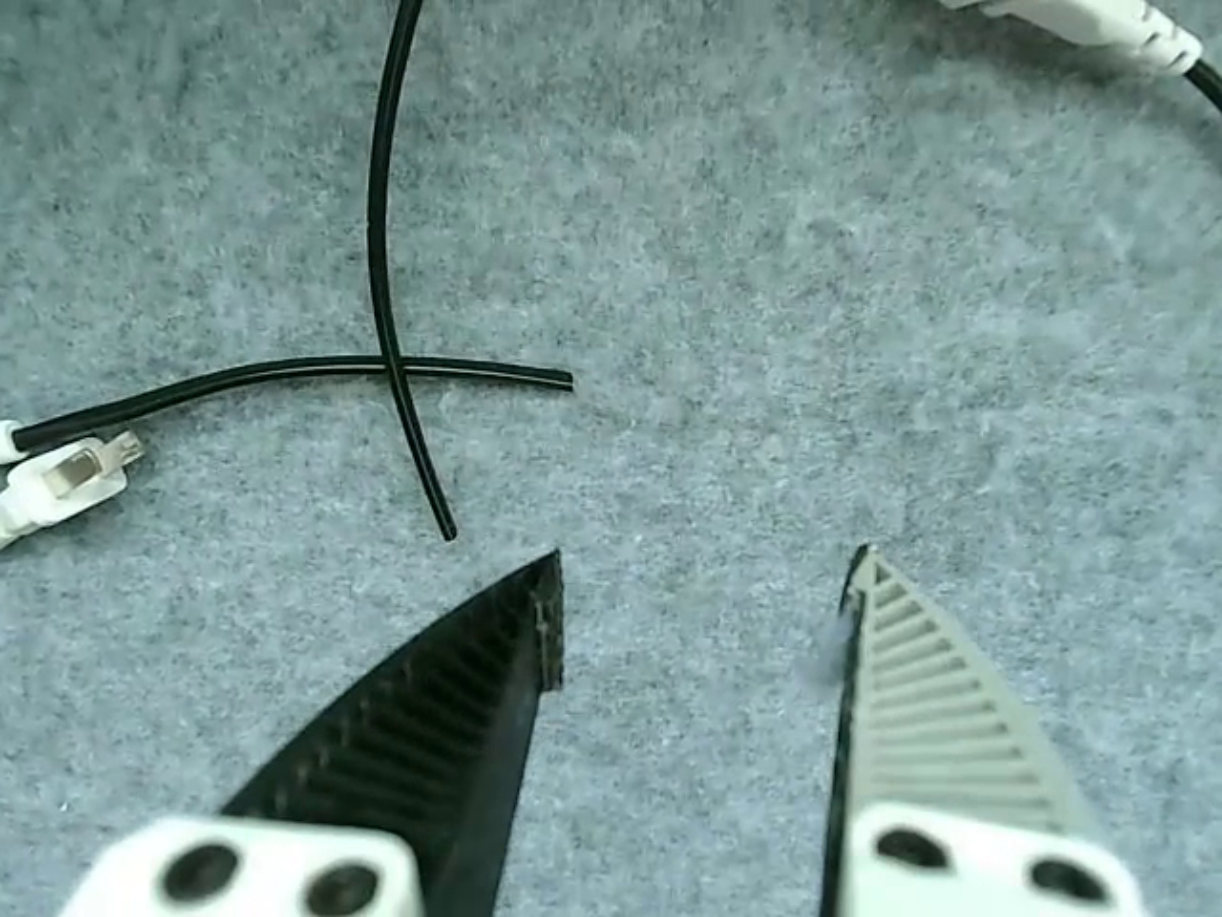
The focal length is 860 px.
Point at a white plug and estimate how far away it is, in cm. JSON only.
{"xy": [65, 482], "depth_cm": 18.7}
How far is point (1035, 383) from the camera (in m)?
0.197
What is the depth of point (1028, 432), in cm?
20.1
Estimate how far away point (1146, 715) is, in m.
0.228
